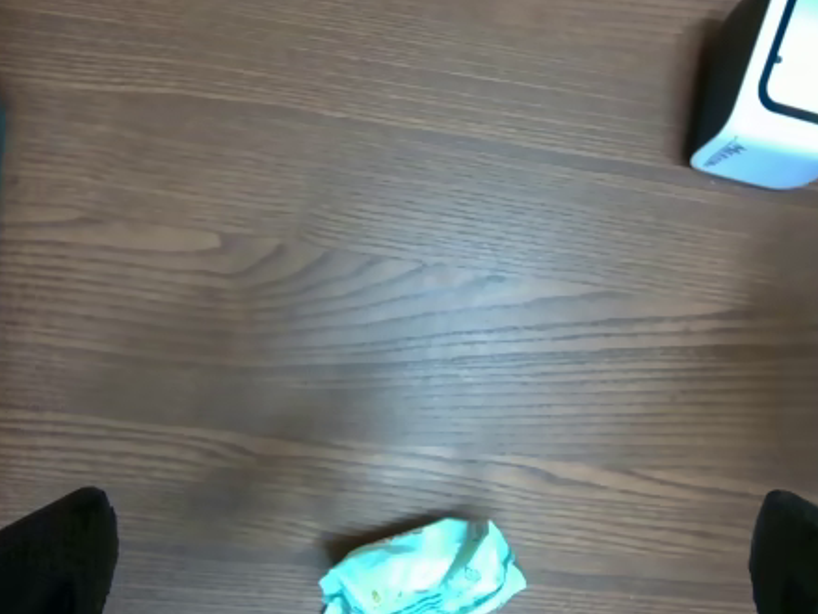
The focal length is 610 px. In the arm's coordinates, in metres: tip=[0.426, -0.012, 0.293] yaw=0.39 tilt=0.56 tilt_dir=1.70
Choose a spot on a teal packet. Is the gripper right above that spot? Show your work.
Teal packet: pixel (422, 579)
Where the gripper would land: (348, 401)
Error right in the image ~ 0.043 m
Error up in the image ~ -0.100 m
Image right, in the arm's axes = (cos(yaw), sin(yaw)) = (cos(0.39), sin(0.39)) = (0.925, 0.380)
Image up, in the arm's axes = (-sin(yaw), cos(yaw)) = (-0.380, 0.925)
Move = error right * image right + error up * image up = 0.043 * (0.925, 0.380) + (-0.100) * (-0.380, 0.925) = (0.078, -0.076) m
New position = tip + move = (0.426, -0.012) + (0.078, -0.076) = (0.504, -0.088) m
Distance to move = sqrt(0.078**2 + (-0.076)**2) = 0.109 m
Lined up (within 0.02 m)? 0.109 >= 0.02, so no
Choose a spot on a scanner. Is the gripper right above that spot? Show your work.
Scanner: pixel (796, 77)
Where the gripper would land: (348, 401)
Error right in the image ~ 0.267 m
Error up in the image ~ 0.204 m
Image right, in the arm's axes = (cos(yaw), sin(yaw)) = (cos(0.39), sin(0.39)) = (0.925, 0.380)
Image up, in the arm's axes = (-sin(yaw), cos(yaw)) = (-0.380, 0.925)
Move = error right * image right + error up * image up = 0.267 * (0.925, 0.380) + 0.204 * (-0.380, 0.925) = (0.169, 0.290) m
New position = tip + move = (0.426, -0.012) + (0.169, 0.290) = (0.595, 0.278) m
Distance to move = sqrt(0.169**2 + 0.290**2) = 0.336 m
Lined up (within 0.02 m)? 0.336 >= 0.02, so no
